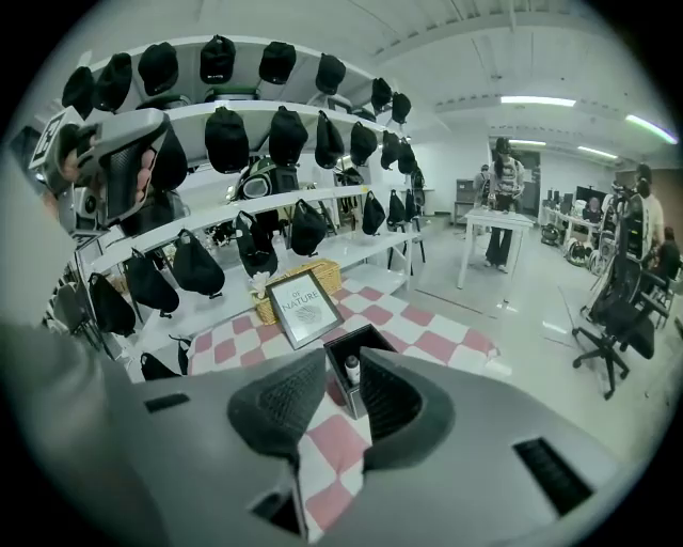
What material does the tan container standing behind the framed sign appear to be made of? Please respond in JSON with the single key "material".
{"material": "wicker"}

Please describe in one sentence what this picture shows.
The picture shows a gripper's view of a bright indoor workspace, with a checkered cloth on a table in front, white shelves hung with black bags or covers on the left, and people standing in the background.

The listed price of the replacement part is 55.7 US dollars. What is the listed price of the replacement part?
The listed price of the replacement part is 55.7 US dollars.

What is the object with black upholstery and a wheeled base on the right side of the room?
It is an office chair.

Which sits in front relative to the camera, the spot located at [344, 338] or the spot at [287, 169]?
spot located at [344, 338]

